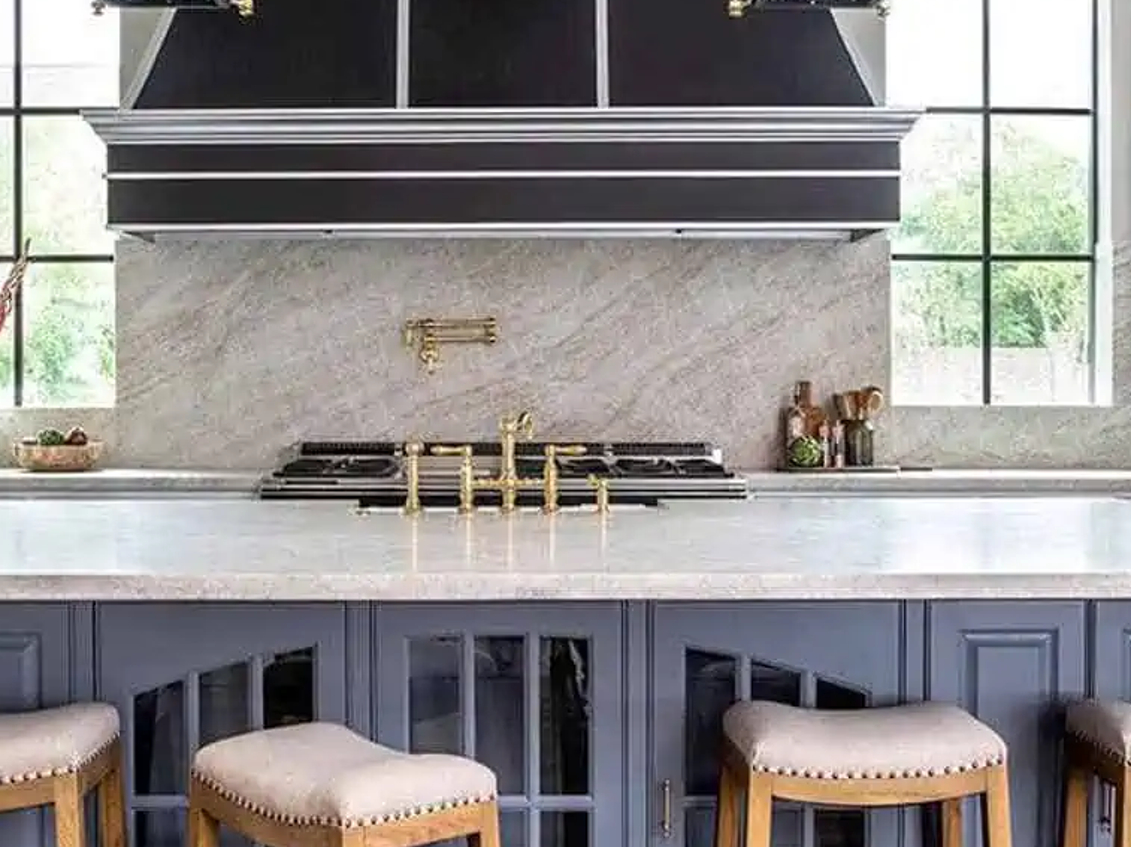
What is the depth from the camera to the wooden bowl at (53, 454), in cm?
507.4
